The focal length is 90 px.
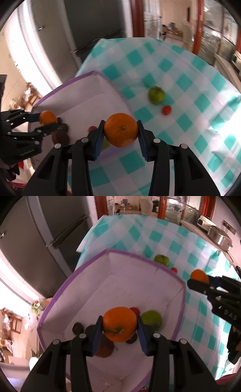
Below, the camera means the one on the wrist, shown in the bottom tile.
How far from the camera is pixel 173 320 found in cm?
18.1

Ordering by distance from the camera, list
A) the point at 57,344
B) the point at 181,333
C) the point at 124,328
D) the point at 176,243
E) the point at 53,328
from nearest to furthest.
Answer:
the point at 57,344 < the point at 124,328 < the point at 53,328 < the point at 181,333 < the point at 176,243

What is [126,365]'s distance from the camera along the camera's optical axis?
0.677 feet

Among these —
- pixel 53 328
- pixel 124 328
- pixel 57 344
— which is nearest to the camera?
pixel 57 344

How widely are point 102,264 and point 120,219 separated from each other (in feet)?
0.601

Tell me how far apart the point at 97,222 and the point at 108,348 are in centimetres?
36.2

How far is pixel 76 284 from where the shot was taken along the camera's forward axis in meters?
0.232

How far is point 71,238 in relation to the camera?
503 millimetres

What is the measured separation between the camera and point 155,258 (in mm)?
354

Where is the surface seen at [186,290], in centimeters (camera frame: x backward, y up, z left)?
(-18.3, 1.3, -15.9)

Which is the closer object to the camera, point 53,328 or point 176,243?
point 53,328

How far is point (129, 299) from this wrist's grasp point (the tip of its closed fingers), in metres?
0.178

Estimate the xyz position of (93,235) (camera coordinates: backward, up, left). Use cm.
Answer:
(-24.1, 18.8, 8.5)

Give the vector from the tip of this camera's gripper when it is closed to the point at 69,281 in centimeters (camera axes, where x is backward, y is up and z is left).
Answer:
(-7.8, 7.0, 12.6)

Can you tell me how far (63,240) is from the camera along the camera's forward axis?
0.419 meters

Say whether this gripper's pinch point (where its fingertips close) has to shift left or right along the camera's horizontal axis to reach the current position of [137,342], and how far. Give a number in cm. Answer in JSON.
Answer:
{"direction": "right", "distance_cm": 4.9}

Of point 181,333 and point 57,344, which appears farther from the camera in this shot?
point 181,333

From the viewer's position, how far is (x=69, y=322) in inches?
10.38

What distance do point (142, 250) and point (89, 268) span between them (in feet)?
0.817

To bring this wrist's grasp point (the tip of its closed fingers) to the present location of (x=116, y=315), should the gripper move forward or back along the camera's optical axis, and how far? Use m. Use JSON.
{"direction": "back", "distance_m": 0.029}

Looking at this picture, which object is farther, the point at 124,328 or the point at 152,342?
the point at 124,328

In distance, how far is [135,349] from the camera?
9.06 inches

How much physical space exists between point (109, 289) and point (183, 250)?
41.3cm

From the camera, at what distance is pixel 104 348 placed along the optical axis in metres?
0.181

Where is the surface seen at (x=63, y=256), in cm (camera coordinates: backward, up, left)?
(-44.6, 23.3, 34.1)

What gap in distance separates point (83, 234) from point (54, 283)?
0.513 m

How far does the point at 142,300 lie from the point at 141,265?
0.370ft
